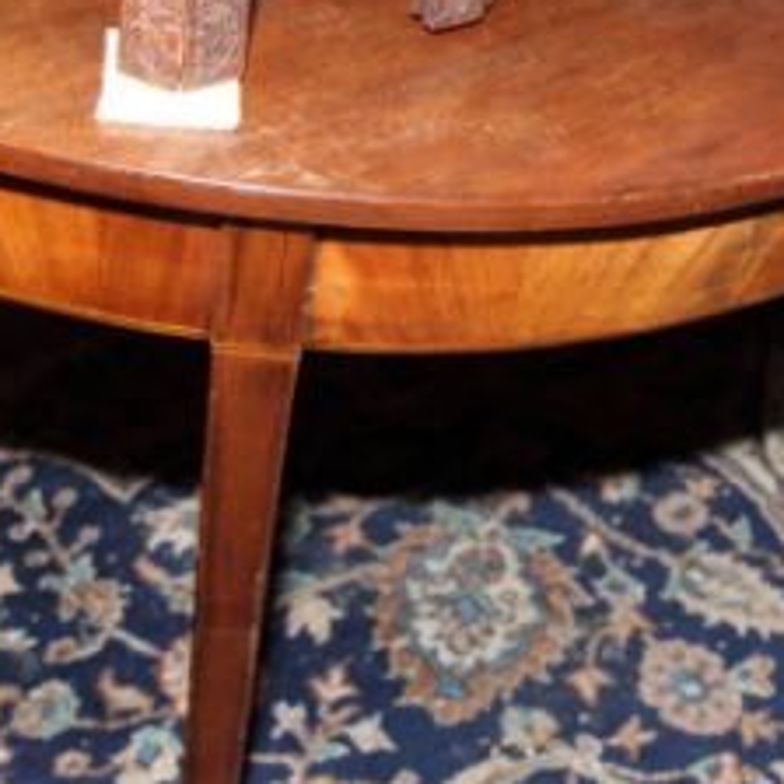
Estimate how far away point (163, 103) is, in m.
0.875
